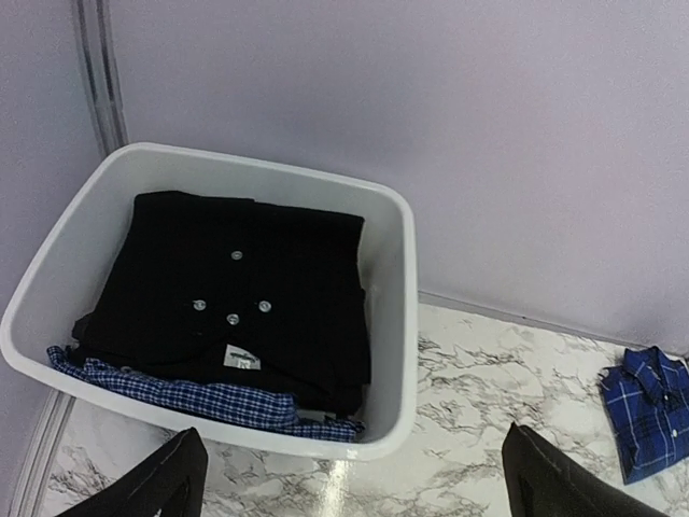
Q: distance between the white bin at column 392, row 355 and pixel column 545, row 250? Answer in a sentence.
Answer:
Measured in 3D, the distance from the white bin at column 392, row 355 to pixel column 545, row 250 is 27.8 centimetres.
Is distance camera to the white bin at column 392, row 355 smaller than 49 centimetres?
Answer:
yes
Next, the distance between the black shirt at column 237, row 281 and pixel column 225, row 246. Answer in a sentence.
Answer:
A straight line from the black shirt at column 237, row 281 to pixel column 225, row 246 would be 4.8 centimetres long.
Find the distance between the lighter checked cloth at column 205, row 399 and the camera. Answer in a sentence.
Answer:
The lighter checked cloth at column 205, row 399 has a depth from the camera of 22.7 centimetres.
